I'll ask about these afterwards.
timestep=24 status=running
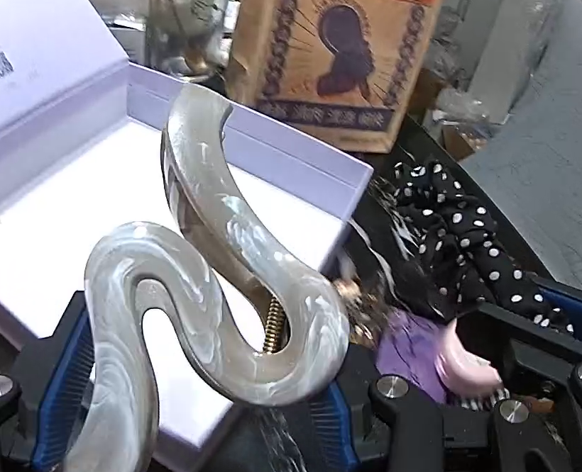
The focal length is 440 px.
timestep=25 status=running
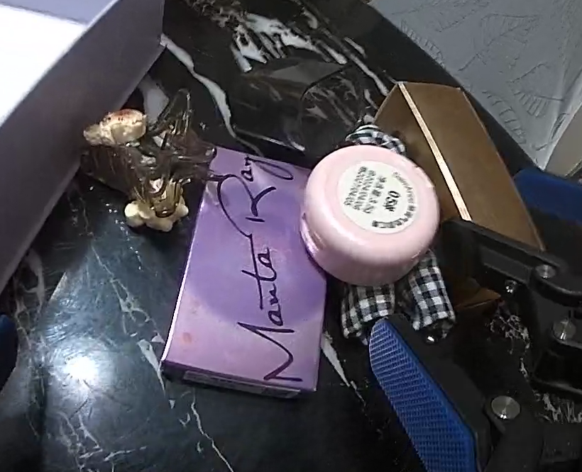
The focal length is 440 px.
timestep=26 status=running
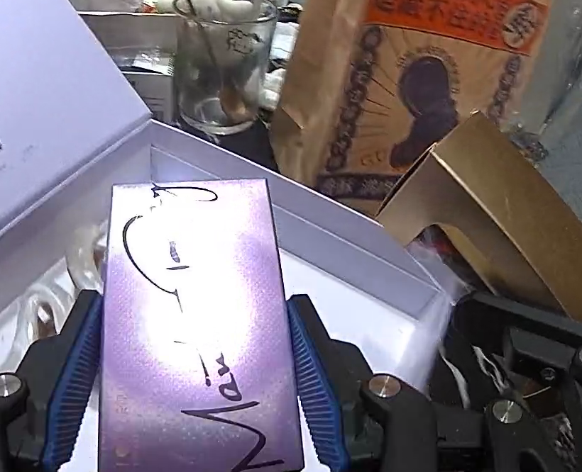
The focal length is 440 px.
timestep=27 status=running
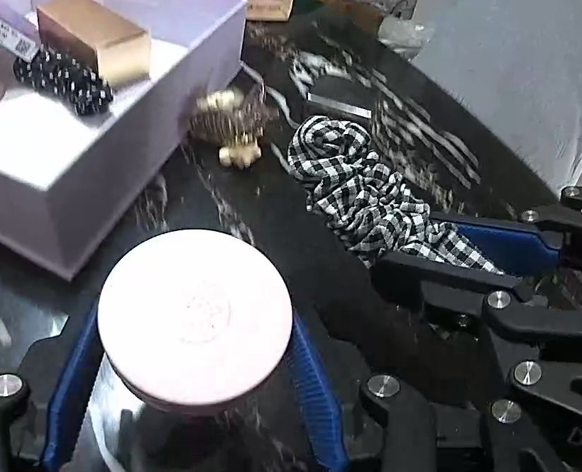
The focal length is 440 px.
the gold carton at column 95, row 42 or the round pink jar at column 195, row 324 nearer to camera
The round pink jar.
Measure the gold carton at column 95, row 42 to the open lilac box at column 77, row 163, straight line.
13.0 centimetres.
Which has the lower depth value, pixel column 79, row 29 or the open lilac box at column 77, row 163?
The open lilac box at column 77, row 163.
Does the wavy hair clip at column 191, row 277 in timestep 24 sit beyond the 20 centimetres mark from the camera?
No.
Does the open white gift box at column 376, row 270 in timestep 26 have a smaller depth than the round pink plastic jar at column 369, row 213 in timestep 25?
No.
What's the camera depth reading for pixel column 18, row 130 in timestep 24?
24.9 centimetres.
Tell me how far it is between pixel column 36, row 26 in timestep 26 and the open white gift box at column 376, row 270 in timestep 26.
26.6 centimetres.
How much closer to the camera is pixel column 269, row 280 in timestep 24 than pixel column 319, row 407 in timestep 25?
4.6 centimetres.
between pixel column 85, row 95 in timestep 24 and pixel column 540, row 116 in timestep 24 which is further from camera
Pixel column 540, row 116 in timestep 24.
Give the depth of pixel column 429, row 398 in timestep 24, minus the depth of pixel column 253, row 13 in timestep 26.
-28.4 centimetres.
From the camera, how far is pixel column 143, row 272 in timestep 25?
15.2 centimetres.
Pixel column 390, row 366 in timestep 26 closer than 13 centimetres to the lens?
No.
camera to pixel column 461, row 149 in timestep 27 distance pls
32.3 centimetres.
